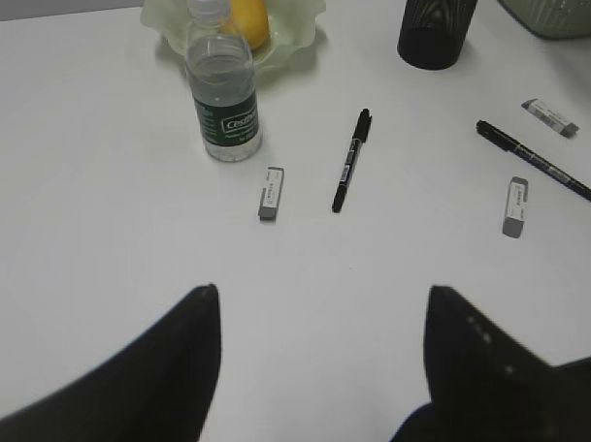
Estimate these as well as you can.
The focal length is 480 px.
required vertical end effector shift to the bottle @ (218, 58), wrist frame: up by 0.034 m
the eraser @ (273, 187) horizontal offset from tool tip: left by 0.040 m
the bottle @ (218, 58) left/right of gripper: left
